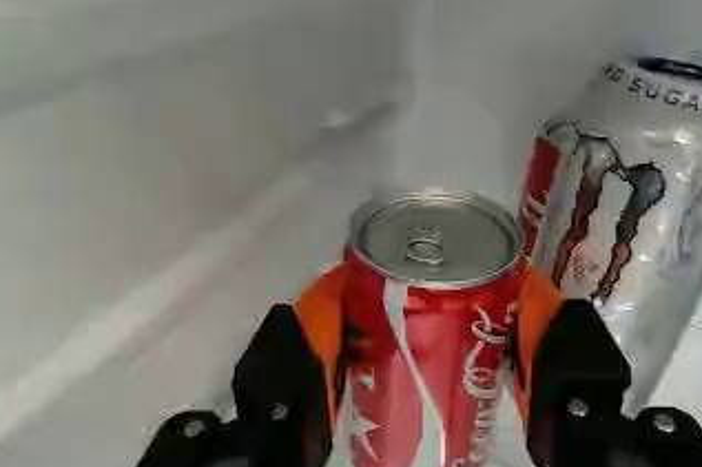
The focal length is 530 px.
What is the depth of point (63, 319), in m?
0.13
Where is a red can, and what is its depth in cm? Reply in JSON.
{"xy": [430, 255], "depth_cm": 15.2}
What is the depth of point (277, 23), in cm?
18.0
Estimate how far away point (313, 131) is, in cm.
22.4
